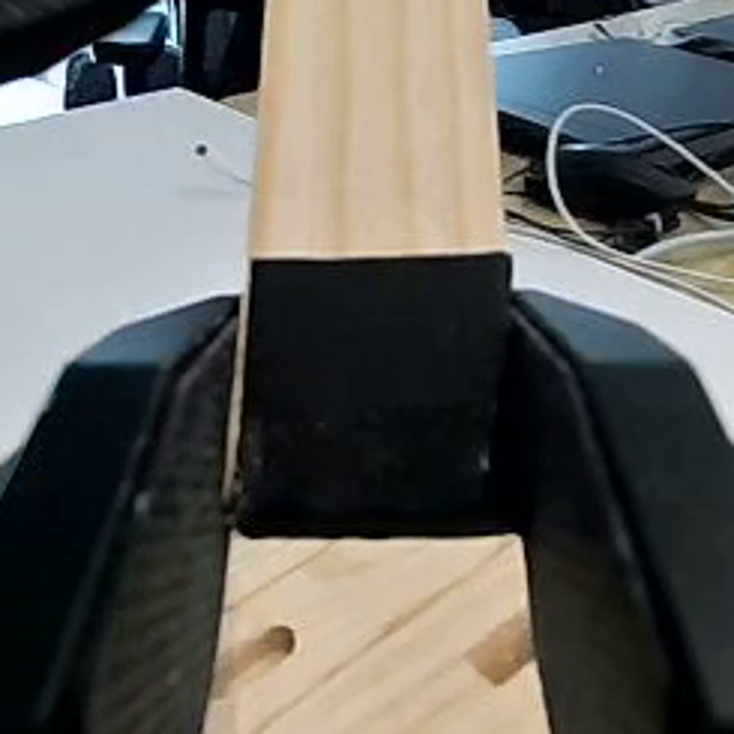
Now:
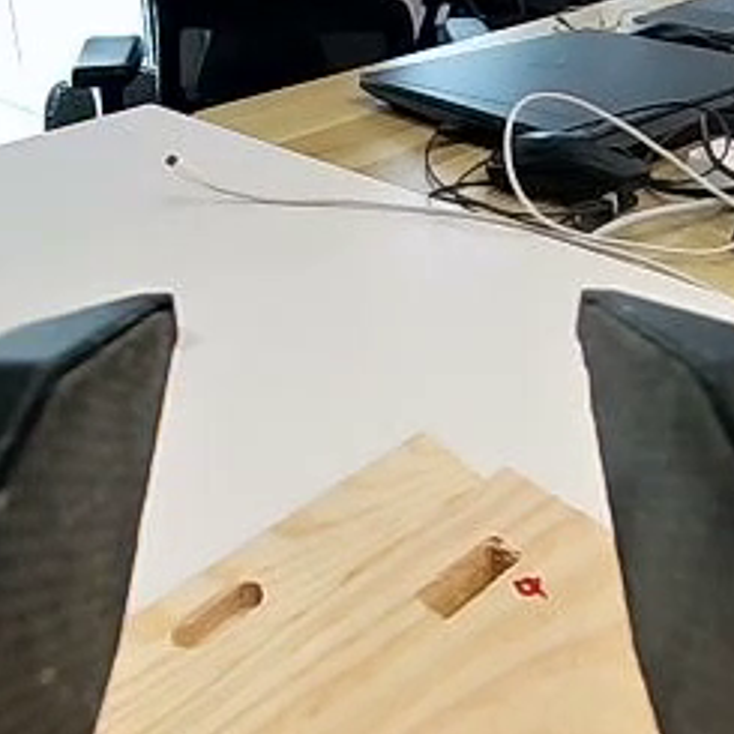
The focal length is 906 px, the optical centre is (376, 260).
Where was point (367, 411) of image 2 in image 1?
hidden
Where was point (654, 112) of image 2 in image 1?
[700, 130]
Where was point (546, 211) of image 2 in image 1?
[588, 228]
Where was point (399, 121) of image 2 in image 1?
hidden
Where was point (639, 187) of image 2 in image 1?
[683, 209]
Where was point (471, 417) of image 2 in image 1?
hidden
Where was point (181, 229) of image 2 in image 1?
[208, 223]
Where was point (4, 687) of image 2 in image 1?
on the gripper
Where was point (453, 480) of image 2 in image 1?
hidden
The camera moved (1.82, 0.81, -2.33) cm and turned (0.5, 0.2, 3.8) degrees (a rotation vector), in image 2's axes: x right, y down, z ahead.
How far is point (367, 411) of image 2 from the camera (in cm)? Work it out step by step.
Same point in image 1: hidden, so can't triangulate
Depth by eye ~ 39.2 cm
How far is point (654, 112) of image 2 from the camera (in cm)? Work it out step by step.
Same point in image 1: (700, 130)
Lens distortion: small
Corrected for the turn = (700, 130) rotated by (-0.5, -0.2, -3.8) degrees = (687, 117)
Parallax in x = 687 - 654 = 33 px
Pixels from centre = 687 - 376 = 311 px
Depth = (focal length * move right - pixels from centre * move ahead) / parallax = (906 * 1.82 - 311 * (-2.33)) / 33 = (1648.92 - (-724.63)) / 33 = 2373.55 / 33 = 71.9 cm
